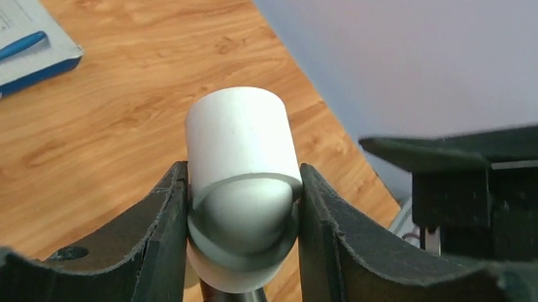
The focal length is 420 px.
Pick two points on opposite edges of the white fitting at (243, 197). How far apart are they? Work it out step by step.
True size ≈ 6.6 cm
Endpoints: (242, 87), (245, 291)
Apparent size = √((245 - 242)² + (291 - 87)²) = 204 px
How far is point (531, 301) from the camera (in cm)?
3.3
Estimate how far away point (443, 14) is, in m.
0.718
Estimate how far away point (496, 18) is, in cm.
67.4
